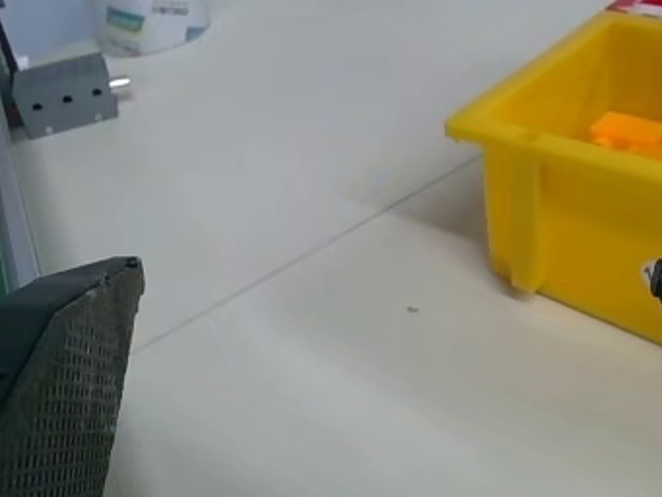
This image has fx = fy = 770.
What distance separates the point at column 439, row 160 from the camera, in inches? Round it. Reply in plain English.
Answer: In camera coordinates, the point at column 439, row 160 has a depth of 16 in.
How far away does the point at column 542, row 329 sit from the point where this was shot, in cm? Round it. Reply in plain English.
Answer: The point at column 542, row 329 sits 29 cm from the camera.
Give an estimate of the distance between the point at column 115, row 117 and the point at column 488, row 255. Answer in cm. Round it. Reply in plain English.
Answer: Taking depth into account, the point at column 115, row 117 and the point at column 488, row 255 are 28 cm apart.
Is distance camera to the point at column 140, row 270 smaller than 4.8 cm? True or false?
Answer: False
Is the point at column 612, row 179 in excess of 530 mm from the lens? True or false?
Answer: False
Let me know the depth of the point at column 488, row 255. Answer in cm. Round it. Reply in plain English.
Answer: Along the camera's viewing axis, the point at column 488, row 255 is 33 cm out.
